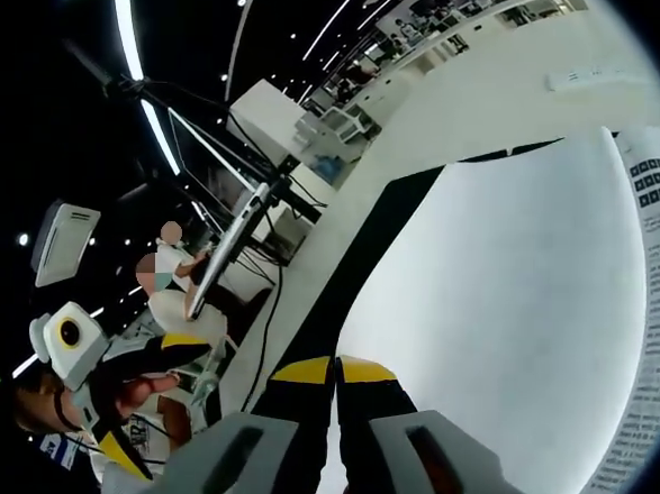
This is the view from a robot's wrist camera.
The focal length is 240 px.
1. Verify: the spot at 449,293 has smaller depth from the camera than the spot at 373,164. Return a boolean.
True
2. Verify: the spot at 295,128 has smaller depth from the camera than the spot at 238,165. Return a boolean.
False
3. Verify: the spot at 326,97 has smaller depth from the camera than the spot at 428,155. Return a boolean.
False
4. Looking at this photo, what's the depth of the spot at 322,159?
Around 3.818 m.
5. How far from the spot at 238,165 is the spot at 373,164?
Around 0.252 m.
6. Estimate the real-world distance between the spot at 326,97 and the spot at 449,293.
Around 5.256 m.
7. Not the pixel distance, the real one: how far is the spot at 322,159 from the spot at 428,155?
Around 3.794 m.
